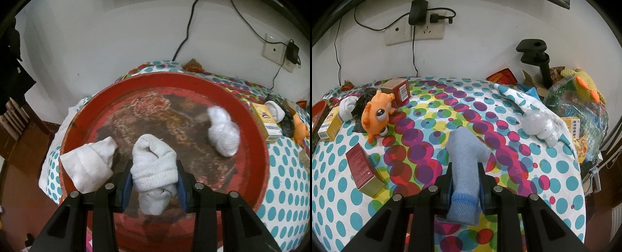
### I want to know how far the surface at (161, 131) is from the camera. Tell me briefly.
20.0 cm from the camera.

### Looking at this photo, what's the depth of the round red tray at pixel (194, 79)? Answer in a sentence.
It's roughly 24.6 cm from the lens.

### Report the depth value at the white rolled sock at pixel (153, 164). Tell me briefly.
Roughly 9.9 cm from the viewpoint.

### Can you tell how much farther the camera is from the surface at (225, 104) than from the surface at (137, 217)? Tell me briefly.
9.9 cm behind.

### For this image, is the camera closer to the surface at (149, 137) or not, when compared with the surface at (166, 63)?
yes

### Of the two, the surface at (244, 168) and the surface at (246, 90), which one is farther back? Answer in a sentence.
The surface at (246, 90) is further away.

